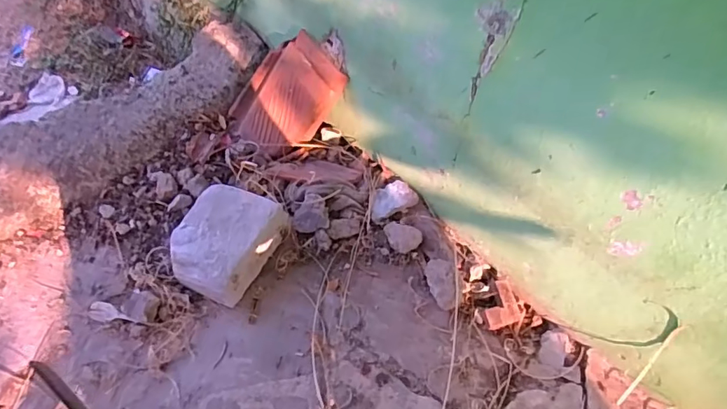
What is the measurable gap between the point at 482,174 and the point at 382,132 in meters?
0.286

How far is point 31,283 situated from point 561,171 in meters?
1.092

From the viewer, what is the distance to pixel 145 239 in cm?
114.1

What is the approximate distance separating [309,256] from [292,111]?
1.245 feet

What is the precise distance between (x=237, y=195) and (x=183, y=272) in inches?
7.94

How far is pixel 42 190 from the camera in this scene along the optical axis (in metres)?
1.165

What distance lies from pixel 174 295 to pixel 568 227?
79.0 cm

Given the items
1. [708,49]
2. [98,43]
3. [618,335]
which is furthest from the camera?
[98,43]

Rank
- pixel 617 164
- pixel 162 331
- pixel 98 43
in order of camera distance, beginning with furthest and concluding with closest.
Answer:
pixel 98 43 → pixel 162 331 → pixel 617 164

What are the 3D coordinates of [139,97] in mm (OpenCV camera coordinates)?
(-608, -290, 1338)

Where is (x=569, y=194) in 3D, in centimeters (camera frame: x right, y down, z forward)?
(34.5, -1.7, 82.5)

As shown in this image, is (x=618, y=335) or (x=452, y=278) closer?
(x=618, y=335)

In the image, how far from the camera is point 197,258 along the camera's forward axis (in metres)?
1.009

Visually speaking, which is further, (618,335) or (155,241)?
(155,241)

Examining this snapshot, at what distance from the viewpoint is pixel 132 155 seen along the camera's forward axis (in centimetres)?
126.8

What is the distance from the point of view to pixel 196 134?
4.299ft

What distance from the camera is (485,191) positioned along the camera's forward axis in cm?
98.0

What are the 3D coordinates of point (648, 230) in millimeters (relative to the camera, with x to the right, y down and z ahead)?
(428, 40, 741)

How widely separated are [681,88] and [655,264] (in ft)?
0.934

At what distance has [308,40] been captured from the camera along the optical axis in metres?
1.220

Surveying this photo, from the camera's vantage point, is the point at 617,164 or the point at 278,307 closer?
the point at 617,164

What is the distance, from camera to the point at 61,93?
2.154m

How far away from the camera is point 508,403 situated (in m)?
0.919
